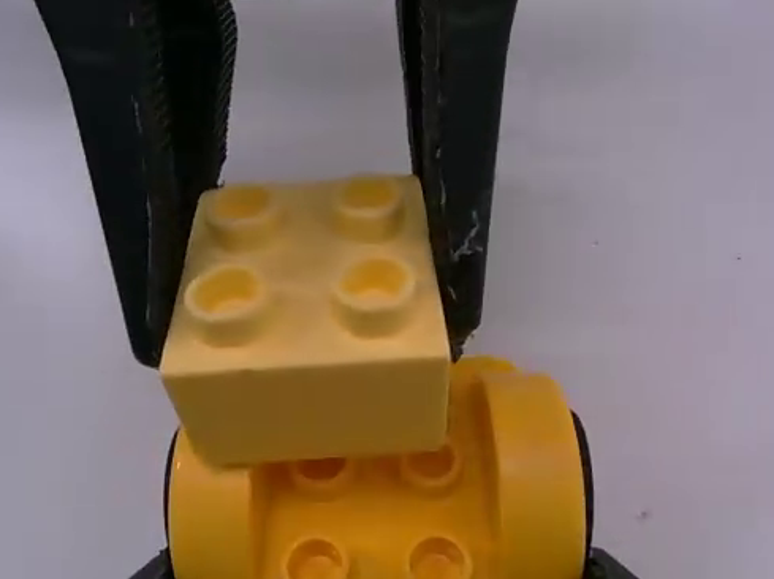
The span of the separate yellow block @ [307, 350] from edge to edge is 0.03 metres.
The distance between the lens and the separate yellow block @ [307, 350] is 0.07 metres.
